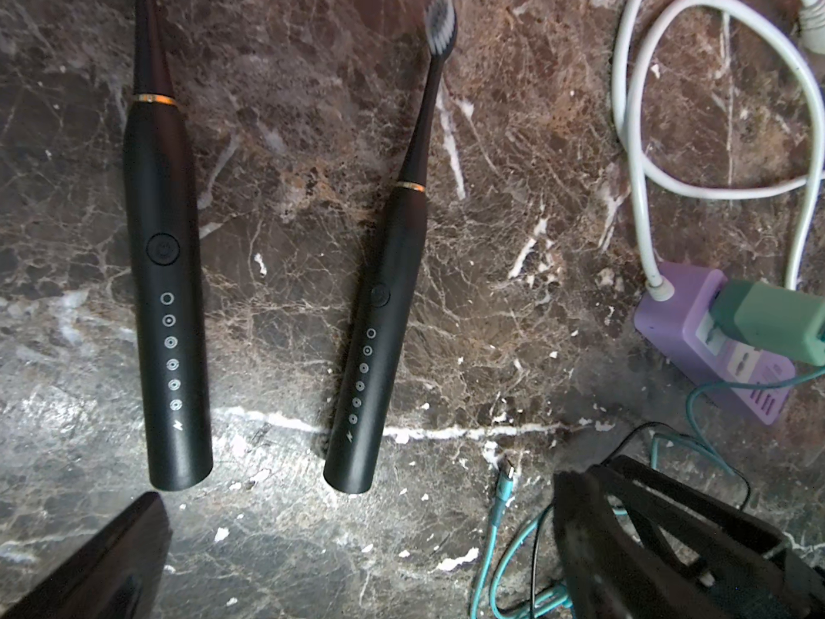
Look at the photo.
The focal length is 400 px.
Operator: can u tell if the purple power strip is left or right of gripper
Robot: To reach the purple power strip, the hand has to go right.
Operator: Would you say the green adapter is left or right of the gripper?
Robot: The green adapter is positioned to the gripper's right.
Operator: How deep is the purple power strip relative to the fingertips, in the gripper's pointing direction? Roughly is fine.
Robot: The along-axis distance from the fingertips to the purple power strip works out to 0.15 meters.
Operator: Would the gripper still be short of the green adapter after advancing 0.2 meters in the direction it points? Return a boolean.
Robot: false
